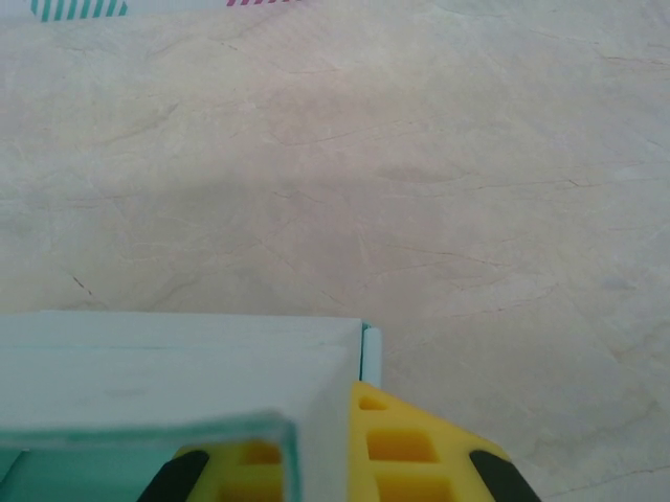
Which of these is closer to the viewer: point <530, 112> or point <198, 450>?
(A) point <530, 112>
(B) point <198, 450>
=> B
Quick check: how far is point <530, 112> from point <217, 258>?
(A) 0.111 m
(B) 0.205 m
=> B
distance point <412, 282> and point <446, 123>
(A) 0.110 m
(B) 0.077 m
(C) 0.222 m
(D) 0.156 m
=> A
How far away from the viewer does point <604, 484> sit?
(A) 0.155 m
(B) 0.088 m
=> A
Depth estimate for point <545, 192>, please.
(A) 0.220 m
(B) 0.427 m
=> A
